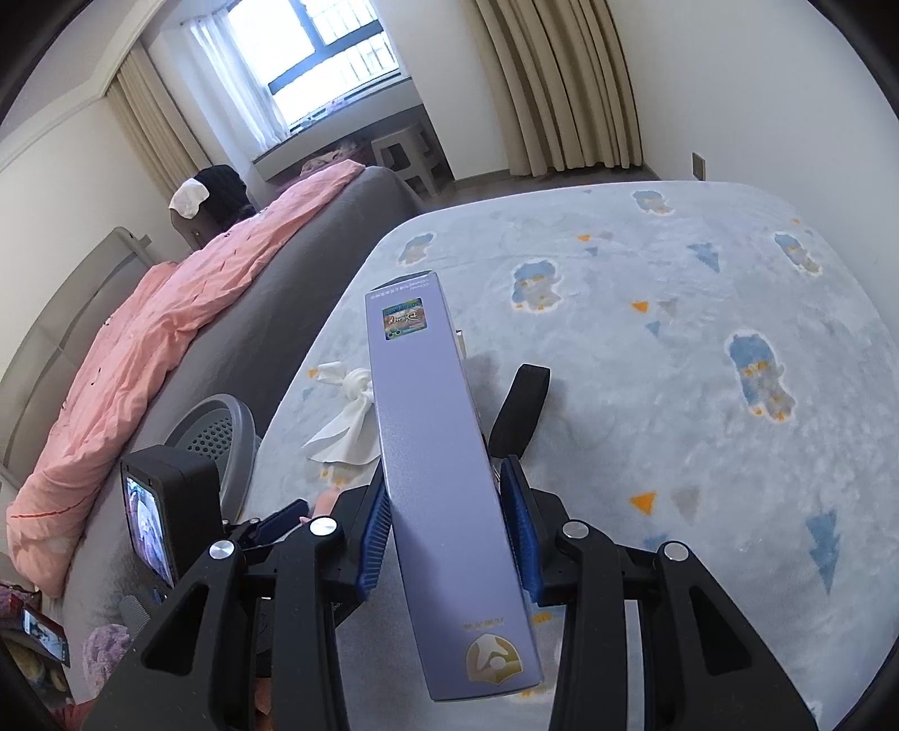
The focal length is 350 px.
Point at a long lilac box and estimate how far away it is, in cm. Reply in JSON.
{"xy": [444, 450], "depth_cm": 10.3}
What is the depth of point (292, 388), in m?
0.364
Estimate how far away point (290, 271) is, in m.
0.644
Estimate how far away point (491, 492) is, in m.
0.094
